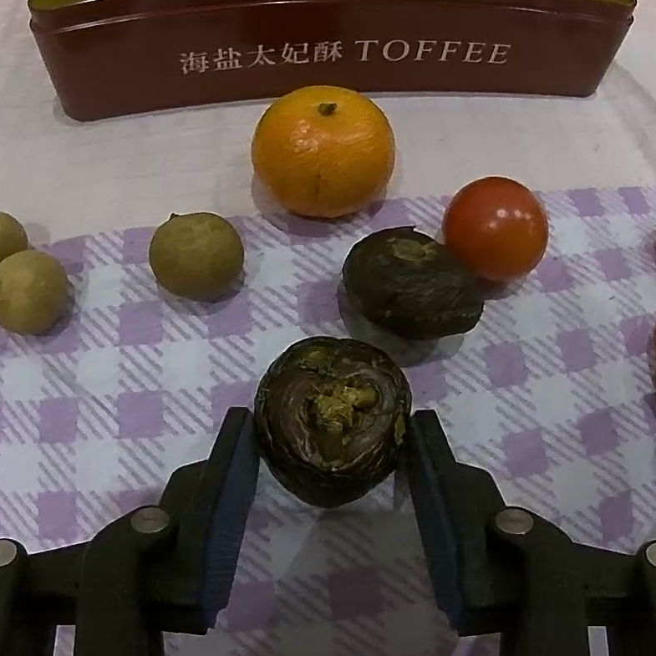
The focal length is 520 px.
**Does the dark wrinkled fruit seen at (333, 400) exceed the width that fits between gripper fingers opened to 7.5 cm? Yes or no?**
no

**Would the small orange fruit seen at (324, 147) turn out too wide for fingers spreading to 6 cm? Yes or no?**
no

**Determine whether the dark wrinkled fruit seen at (333, 400) is down or up from the small orange fruit seen at (324, 147) in the image.**
down

